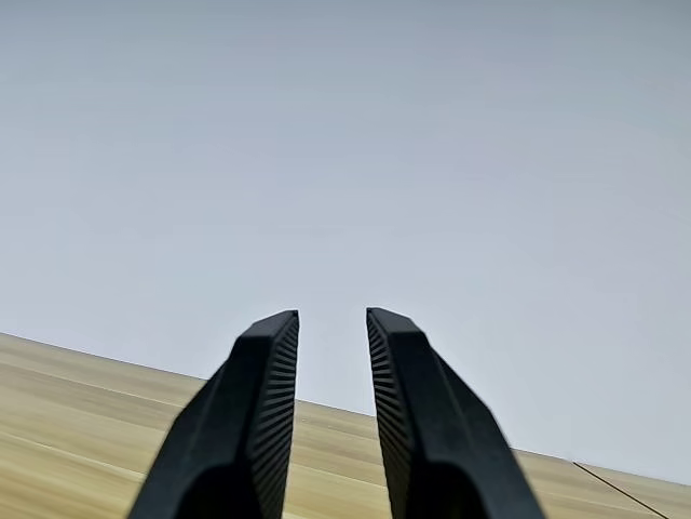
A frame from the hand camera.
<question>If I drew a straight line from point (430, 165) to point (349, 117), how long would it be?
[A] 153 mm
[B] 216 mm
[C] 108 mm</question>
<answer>A</answer>
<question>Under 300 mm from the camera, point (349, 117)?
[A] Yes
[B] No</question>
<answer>B</answer>
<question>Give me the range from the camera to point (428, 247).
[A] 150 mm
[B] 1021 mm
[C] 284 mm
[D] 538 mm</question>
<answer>D</answer>
